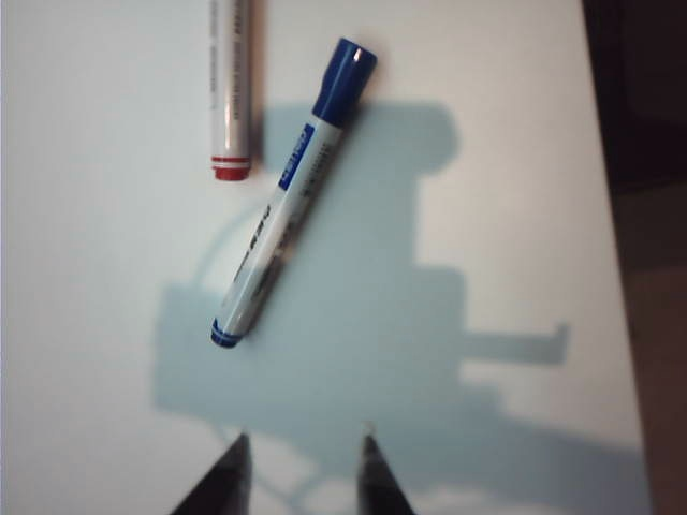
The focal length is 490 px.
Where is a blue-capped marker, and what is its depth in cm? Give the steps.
Pixel: (289, 195)
Edges: (226, 348), (361, 46)
Span in pixels = √((361 - 226)² + (348 - 46)²) = 331 px
True span ≈ 14.3 cm
Distance = focal length · true span / span in pixels = 490 · 14.3 / 331 = 21.2 cm
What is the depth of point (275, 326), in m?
0.236
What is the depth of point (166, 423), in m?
0.261
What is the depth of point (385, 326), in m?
0.227
